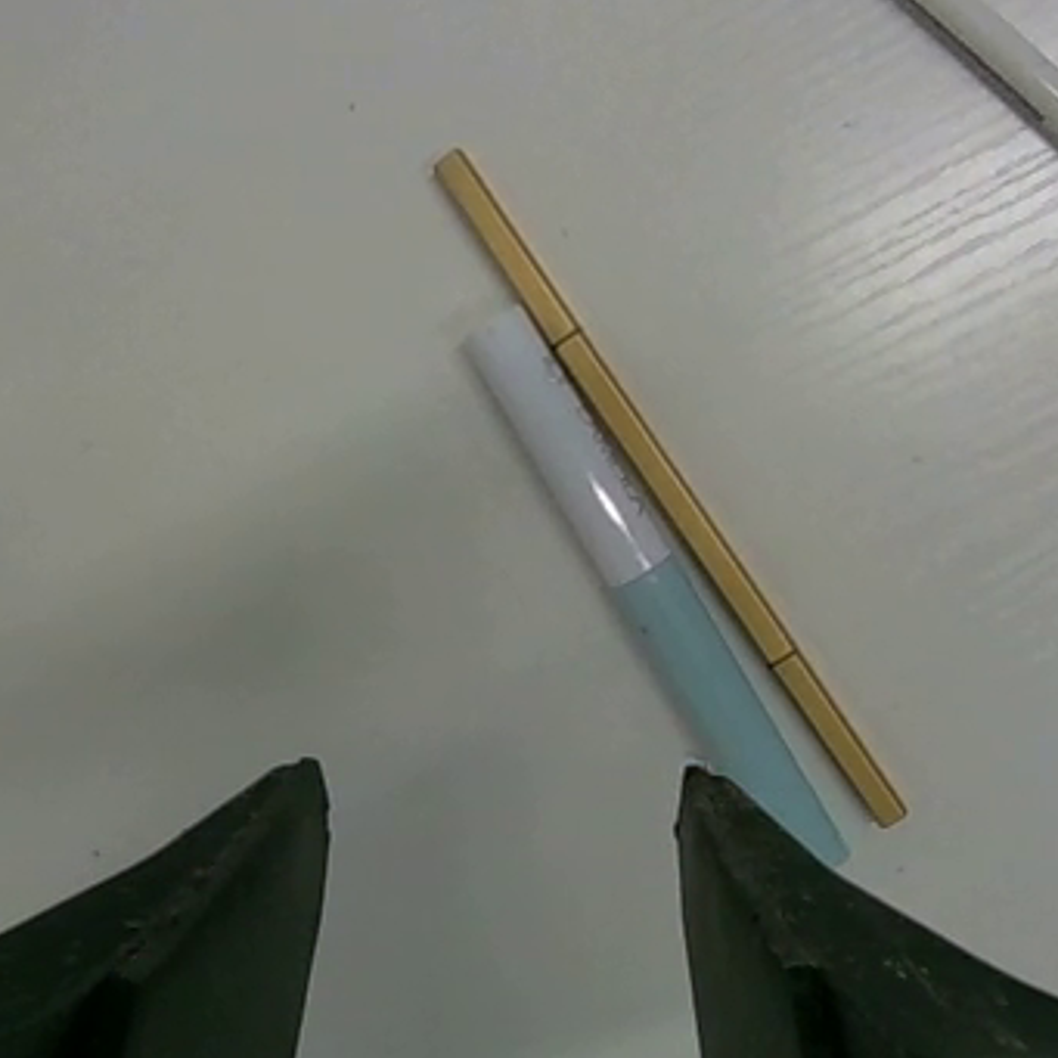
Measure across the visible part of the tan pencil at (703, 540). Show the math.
Real size ≈ 15.3 cm
Opposite edges: (445, 159), (895, 824)
Apparent size = sqrt((895 - 445)^2 + (824 - 159)^2) = 803 px
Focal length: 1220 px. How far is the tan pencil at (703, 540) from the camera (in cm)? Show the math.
Distance from the camera = focal length * real size / apparent size = 1220 * 15.3 / 803 = 23.2 cm
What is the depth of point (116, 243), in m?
0.238
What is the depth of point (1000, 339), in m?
0.220
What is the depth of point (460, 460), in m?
0.238
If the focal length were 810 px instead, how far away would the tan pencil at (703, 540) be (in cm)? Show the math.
Distance from the camera = focal length * real size / apparent size = 810 * 15.3 / 803 = 15.4 cm
